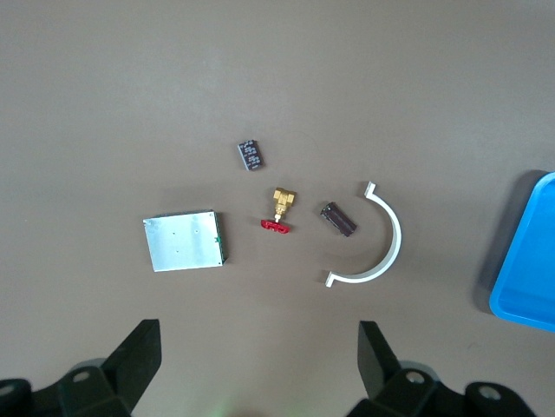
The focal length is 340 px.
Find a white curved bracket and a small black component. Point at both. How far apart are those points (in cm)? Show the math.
White curved bracket: pixel (382, 267), depth ≈ 58.6 cm
Small black component: pixel (332, 213), depth ≈ 57.6 cm
Gap in the image plane ≈ 13.0 cm
Depth gap = 58.6 - 57.6 = 1.0 cm
Total distance = √(gap in the image plane² + depth gap²) = √(13.0² + 1.0²) = 13.0 cm
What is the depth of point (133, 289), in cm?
65.7
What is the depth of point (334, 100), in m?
0.56
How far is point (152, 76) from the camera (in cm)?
57.3
